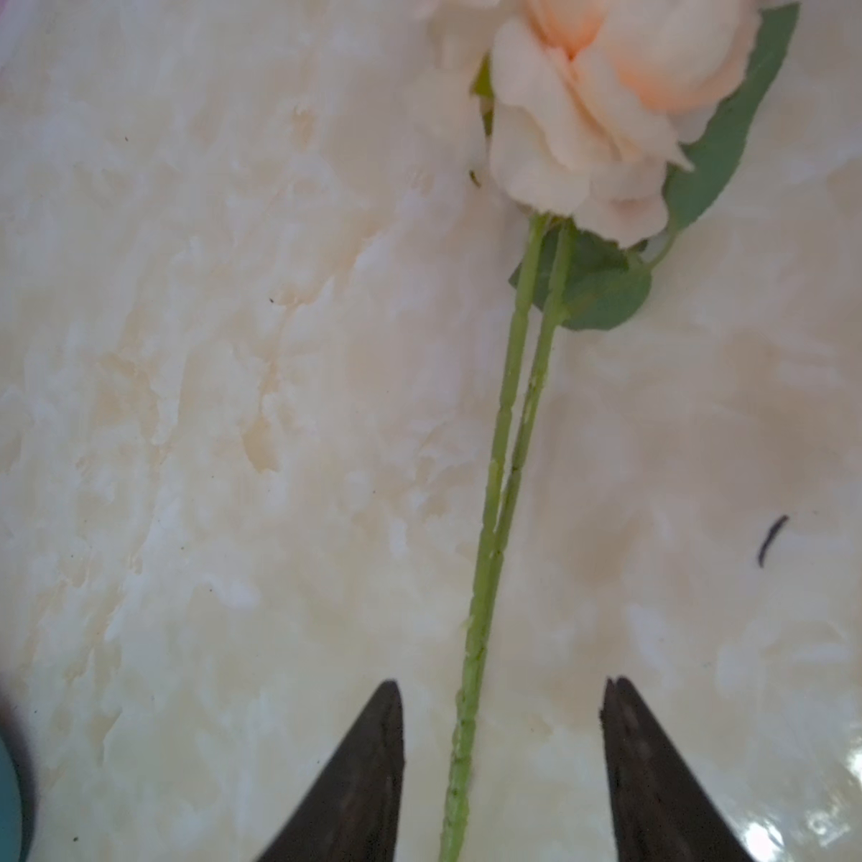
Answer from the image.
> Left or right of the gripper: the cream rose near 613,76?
Right.
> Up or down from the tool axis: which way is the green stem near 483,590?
Down.
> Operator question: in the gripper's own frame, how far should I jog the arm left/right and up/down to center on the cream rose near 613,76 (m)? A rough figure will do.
0.02 meters right; 0.10 meters up.
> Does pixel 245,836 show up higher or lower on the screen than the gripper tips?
Lower.
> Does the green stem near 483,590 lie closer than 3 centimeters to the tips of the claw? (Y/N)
N.
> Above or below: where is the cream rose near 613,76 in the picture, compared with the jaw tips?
Above.
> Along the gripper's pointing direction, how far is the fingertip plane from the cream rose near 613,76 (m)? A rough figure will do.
0.04 meters.
